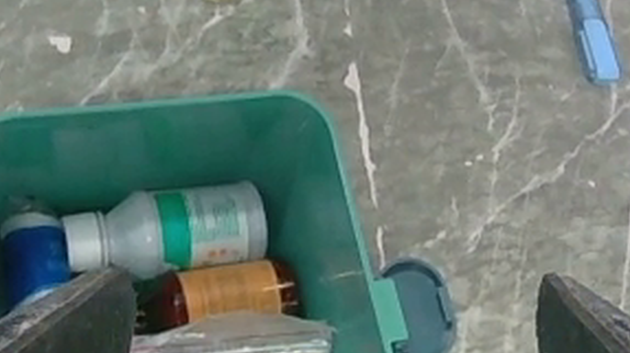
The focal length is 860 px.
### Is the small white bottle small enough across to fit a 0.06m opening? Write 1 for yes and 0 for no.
1

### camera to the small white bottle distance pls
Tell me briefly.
The camera is 0.428m from the small white bottle.

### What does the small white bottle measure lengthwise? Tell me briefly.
Estimated 0.097m.

